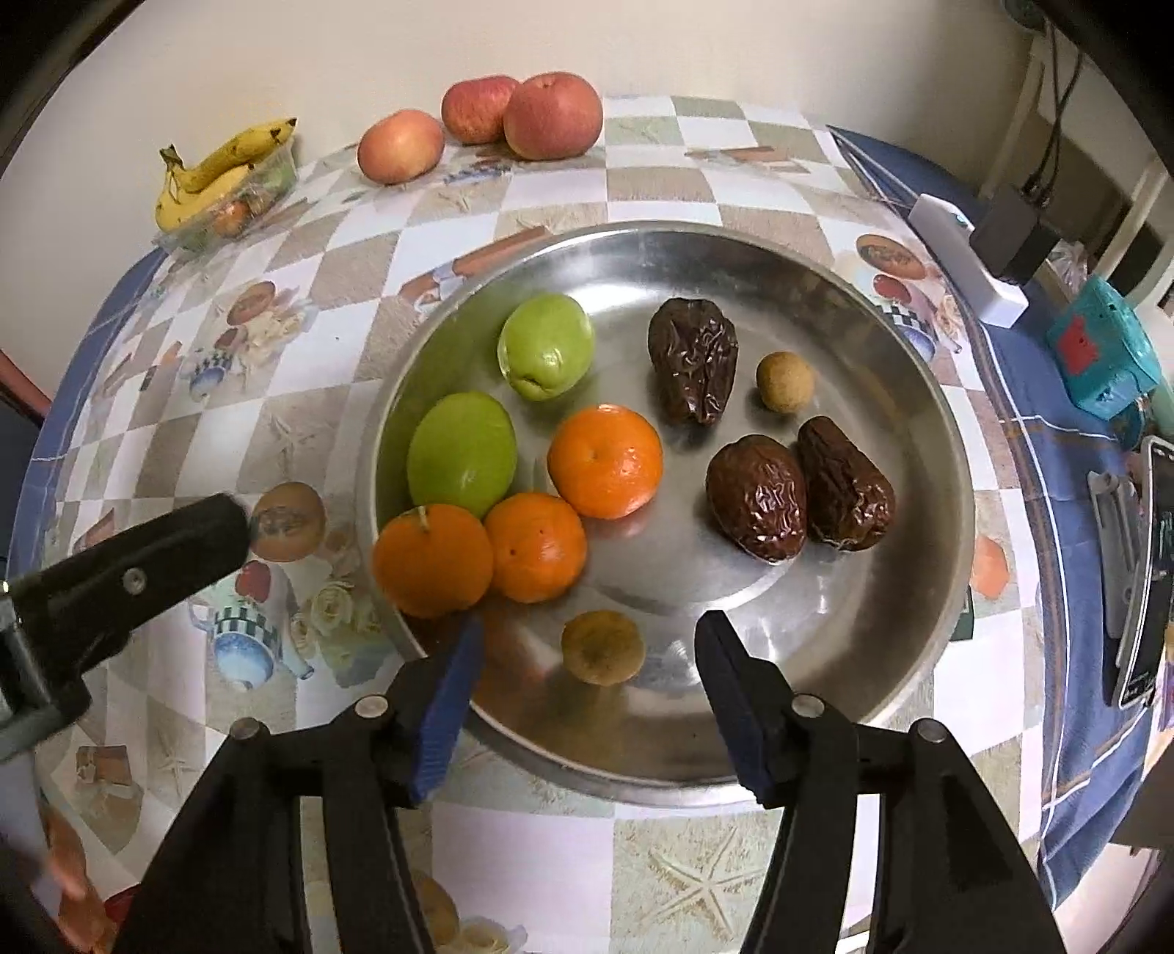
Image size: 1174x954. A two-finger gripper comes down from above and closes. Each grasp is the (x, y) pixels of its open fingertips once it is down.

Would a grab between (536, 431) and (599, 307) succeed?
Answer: Yes

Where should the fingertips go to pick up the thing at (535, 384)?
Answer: [[481, 379], [620, 342]]

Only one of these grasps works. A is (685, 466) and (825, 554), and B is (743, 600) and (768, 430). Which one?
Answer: B

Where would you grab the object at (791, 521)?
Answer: [[738, 434], [770, 594]]

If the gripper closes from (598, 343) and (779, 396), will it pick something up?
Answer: No

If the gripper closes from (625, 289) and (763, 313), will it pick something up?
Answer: No

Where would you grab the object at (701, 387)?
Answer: [[613, 423], [752, 333]]

